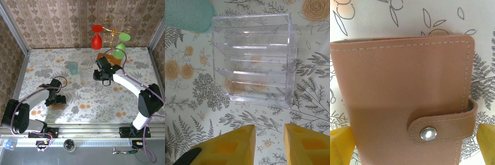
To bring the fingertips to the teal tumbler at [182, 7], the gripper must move 4 in left, 3 in up and 6 in forward.
